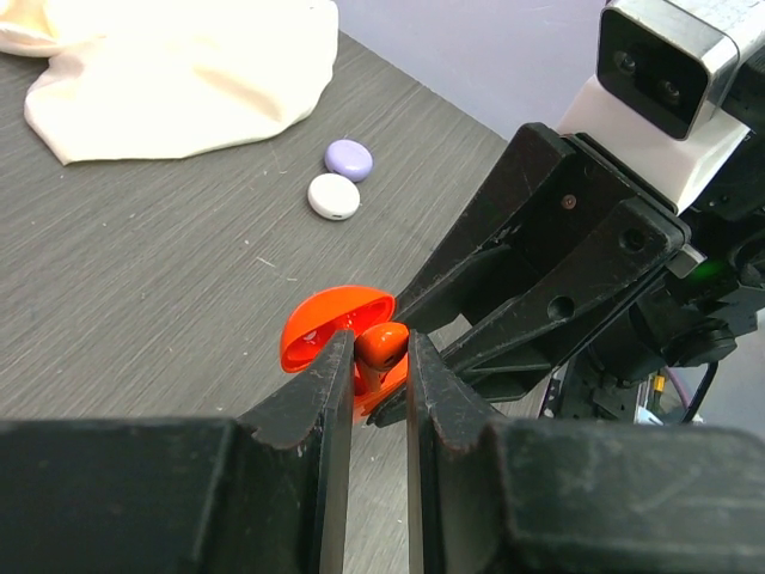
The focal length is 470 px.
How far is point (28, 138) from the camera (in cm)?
38.0
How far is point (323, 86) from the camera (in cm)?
51.2
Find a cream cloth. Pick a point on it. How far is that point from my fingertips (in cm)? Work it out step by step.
Where the fingertips would meet: at (375, 341), depth ≈ 14.9 cm
Cream cloth: at (150, 78), depth ≈ 40.6 cm
Forward = object depth - fingertip depth = 40.6 - 14.9 = 25.7 cm
Right of the fingertips ≈ -20.2 cm
Down from the fingertips ≈ -20.1 cm
Total distance = √(forward² + right² + down²) = √(25.7² + (-20.2)² + (-20.1)²) = 38.4 cm
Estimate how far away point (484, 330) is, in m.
0.171
